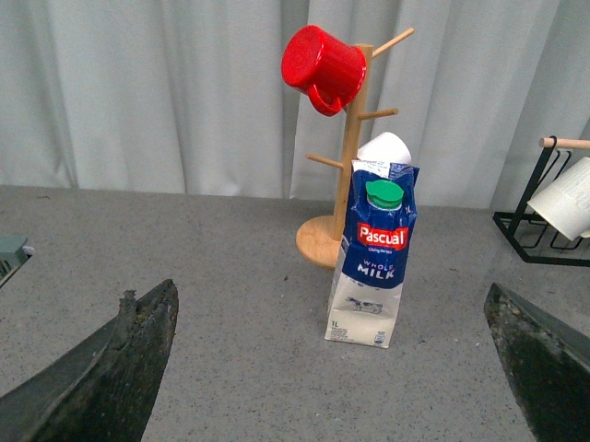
how far forward along the approach axis is the red mug at (324, 68) relative to the finger tips
=> About 32.8 centimetres along the axis.
Up or down, and how much, to bring the fingers in line with the red mug at (324, 68) in the wrist camera picture?
=> Offset is 2.0 centimetres up.
